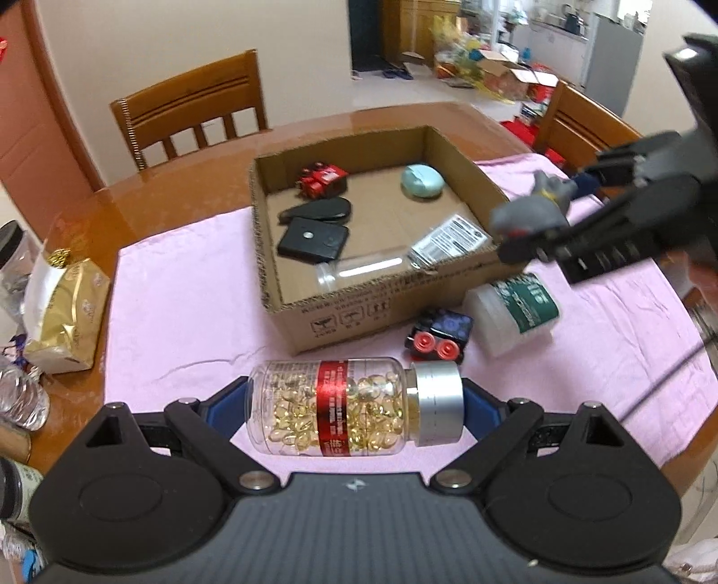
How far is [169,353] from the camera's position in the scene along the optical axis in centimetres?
30.5

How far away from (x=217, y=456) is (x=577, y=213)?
51.9 cm

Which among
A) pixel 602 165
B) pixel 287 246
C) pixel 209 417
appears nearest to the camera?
pixel 209 417

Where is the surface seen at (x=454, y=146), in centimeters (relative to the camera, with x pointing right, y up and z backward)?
(12.3, 19.1, -37.2)

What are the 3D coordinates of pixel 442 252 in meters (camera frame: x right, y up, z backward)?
(0.089, 0.050, -0.333)

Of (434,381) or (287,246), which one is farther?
(287,246)

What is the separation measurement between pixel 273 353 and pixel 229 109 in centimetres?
69.5

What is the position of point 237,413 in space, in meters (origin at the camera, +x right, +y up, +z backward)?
(-0.044, -0.042, -0.116)

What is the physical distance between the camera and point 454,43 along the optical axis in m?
2.642

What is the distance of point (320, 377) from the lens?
12.6cm

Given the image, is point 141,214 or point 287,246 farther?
point 141,214

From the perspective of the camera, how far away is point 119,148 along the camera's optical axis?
157.5cm

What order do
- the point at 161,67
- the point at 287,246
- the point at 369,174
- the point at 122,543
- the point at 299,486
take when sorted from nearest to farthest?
the point at 122,543 → the point at 299,486 → the point at 287,246 → the point at 369,174 → the point at 161,67

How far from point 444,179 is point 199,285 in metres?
0.341

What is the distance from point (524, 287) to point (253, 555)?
309 millimetres

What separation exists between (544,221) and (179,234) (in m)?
0.426

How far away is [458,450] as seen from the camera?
0.245 meters

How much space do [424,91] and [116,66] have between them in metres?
2.466

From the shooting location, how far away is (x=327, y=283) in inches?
10.63

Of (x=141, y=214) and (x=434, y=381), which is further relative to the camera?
(x=141, y=214)

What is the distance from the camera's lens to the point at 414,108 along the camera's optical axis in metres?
0.614

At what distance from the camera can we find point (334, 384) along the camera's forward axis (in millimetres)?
123

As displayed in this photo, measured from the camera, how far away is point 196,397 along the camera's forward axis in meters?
0.278
